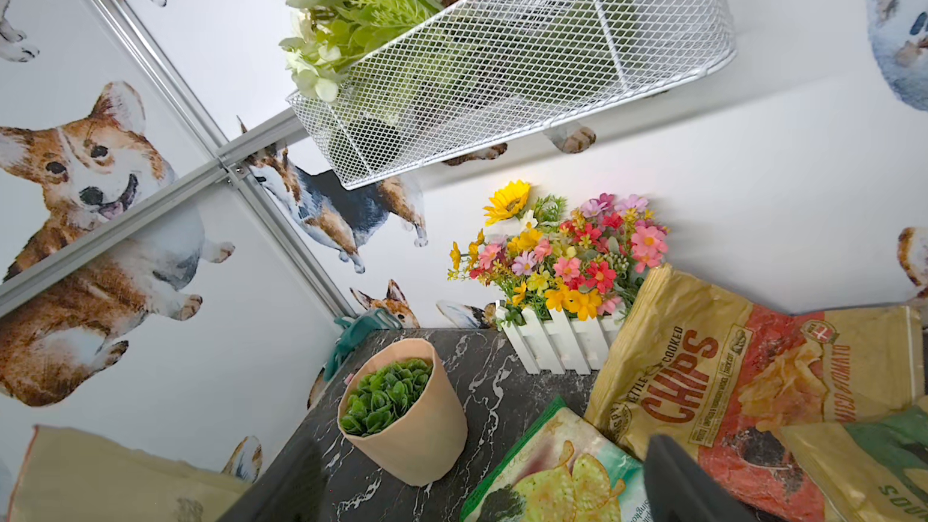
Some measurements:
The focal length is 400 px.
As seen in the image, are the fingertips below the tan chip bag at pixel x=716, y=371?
Yes.
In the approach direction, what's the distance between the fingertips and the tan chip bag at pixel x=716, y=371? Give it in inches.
10.6 in.
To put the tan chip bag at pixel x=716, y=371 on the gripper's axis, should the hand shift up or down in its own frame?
Down.
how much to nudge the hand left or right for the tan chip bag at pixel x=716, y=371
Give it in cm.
Right: 25.2 cm.
